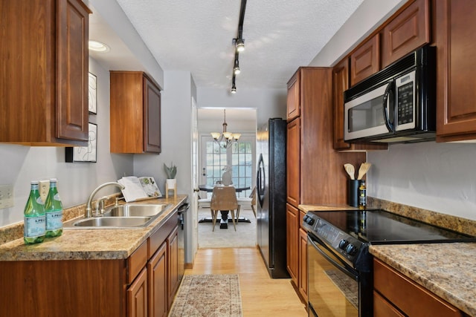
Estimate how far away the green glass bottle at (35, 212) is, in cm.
126.1
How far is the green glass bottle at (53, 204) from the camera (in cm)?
136.5
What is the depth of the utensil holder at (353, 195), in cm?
229.9
